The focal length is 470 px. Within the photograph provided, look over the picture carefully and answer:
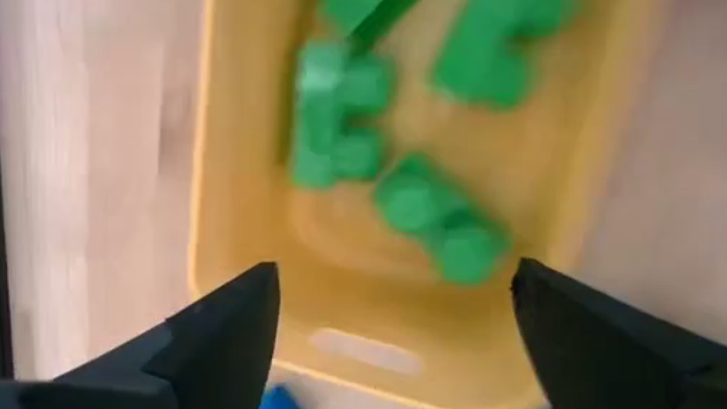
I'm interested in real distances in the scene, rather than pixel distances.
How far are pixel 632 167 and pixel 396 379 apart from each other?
139mm

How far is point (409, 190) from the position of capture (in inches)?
7.69

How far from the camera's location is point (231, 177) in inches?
7.49

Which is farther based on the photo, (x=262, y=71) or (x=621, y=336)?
(x=262, y=71)

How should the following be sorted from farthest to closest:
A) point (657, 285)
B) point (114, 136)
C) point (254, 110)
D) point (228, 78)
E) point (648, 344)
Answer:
point (114, 136) → point (657, 285) → point (254, 110) → point (228, 78) → point (648, 344)

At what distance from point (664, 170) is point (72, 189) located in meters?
0.322

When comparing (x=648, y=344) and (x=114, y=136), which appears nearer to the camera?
(x=648, y=344)

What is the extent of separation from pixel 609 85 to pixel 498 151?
0.172 feet

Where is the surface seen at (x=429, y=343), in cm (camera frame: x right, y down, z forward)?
(2.9, 6.1, 20.5)

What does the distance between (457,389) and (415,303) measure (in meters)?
0.051

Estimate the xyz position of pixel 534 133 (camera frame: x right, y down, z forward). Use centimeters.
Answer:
(7.7, -3.2, 21.0)

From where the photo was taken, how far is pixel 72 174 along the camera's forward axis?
28.0 cm

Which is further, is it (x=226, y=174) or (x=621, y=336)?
(x=226, y=174)

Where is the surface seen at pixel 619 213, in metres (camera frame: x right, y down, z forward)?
(0.118, 0.004, 0.215)

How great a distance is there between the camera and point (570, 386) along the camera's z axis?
8.3cm

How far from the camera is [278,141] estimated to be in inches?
8.57

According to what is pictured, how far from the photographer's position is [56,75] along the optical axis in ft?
0.863

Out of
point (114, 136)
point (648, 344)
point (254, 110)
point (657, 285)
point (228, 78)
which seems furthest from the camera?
point (114, 136)

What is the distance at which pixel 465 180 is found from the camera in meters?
0.224

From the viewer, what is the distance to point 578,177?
185mm

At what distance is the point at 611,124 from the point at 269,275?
0.175 metres

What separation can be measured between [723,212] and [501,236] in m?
0.095

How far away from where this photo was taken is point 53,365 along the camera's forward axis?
33.2 cm
